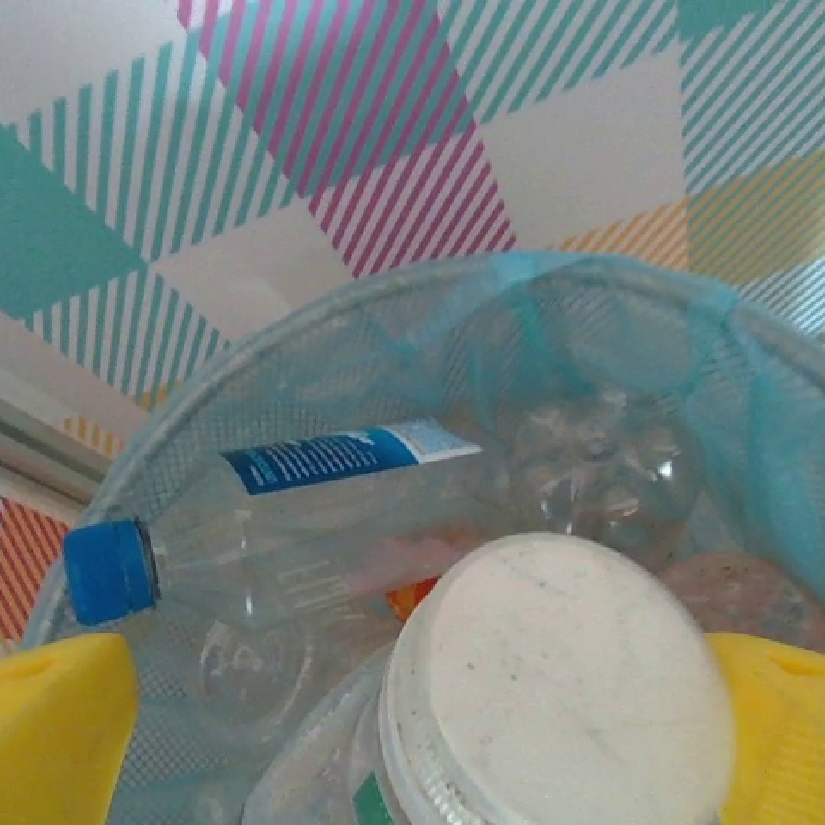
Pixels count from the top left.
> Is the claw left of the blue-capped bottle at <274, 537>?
no
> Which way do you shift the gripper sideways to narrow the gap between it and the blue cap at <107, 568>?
left
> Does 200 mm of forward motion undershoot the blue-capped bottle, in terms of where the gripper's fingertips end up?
no
